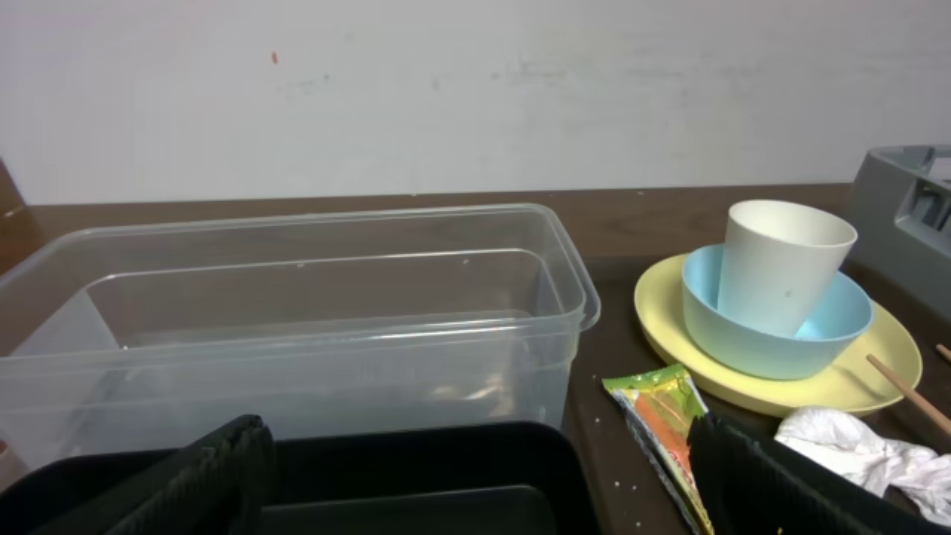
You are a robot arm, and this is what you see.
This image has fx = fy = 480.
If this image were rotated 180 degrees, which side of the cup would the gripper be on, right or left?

right

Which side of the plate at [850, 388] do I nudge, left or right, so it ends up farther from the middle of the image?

left

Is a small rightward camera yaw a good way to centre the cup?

yes

